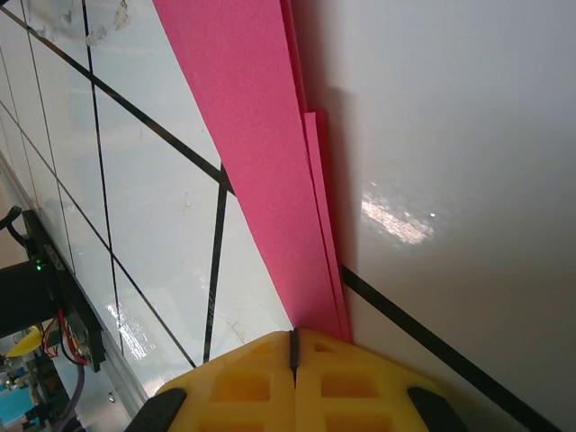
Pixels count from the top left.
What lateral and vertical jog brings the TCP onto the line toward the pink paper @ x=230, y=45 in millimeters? 15 millimetres to the left and 72 millimetres up to line up with the pink paper @ x=230, y=45.
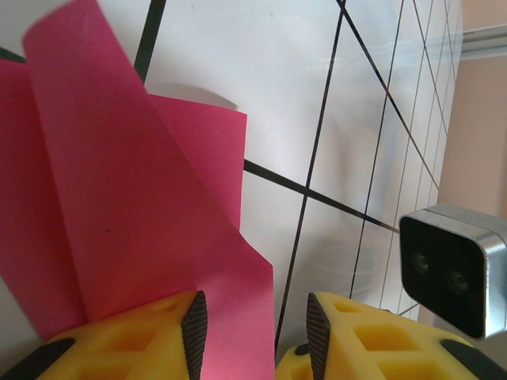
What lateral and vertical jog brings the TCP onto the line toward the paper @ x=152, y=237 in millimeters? 27 millimetres to the left and 26 millimetres up to line up with the paper @ x=152, y=237.
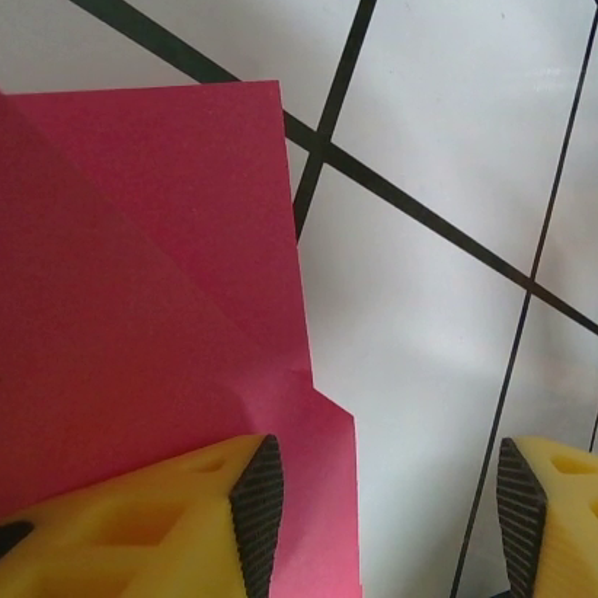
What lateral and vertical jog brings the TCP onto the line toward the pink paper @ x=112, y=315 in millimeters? 36 millimetres to the left and 32 millimetres up to line up with the pink paper @ x=112, y=315.
